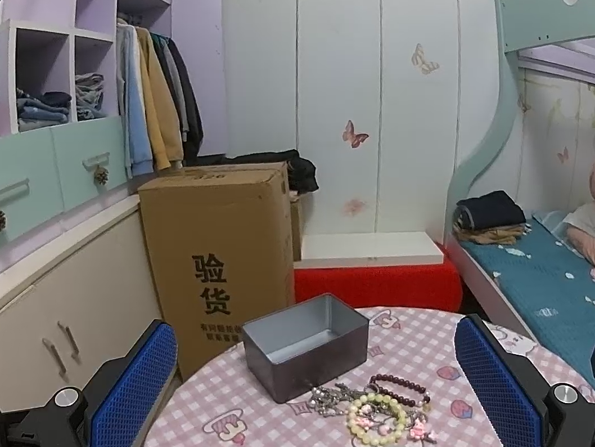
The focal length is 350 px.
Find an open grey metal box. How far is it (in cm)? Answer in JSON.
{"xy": [305, 353], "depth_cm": 38.0}
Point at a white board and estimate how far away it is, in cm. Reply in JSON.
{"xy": [369, 249], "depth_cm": 157.6}
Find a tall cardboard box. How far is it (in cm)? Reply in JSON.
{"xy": [220, 258], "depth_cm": 104.9}
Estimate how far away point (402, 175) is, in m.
1.68
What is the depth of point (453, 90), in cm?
151.9
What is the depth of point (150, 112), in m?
1.08
